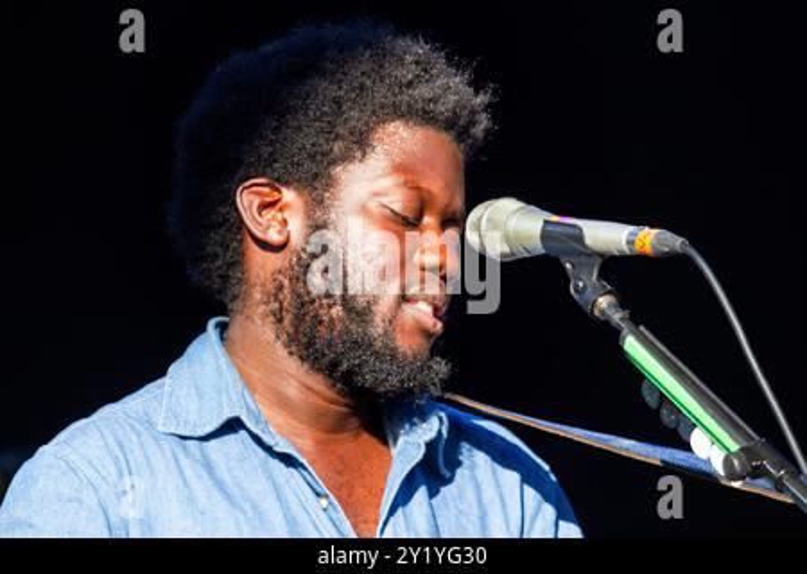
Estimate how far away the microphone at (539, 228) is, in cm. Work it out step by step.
Edges: (465, 236), (684, 238)
Actual size parallel to the image plane ~ 19.8 cm
Size in the image = sqrt((684 - 465)**2 + (238 - 236)**2) = 219 px
Focal length ~ 4940 px
Depth = focal length * actual size / size in the image = 4940 * 19.8 / 219 = 446.6 cm
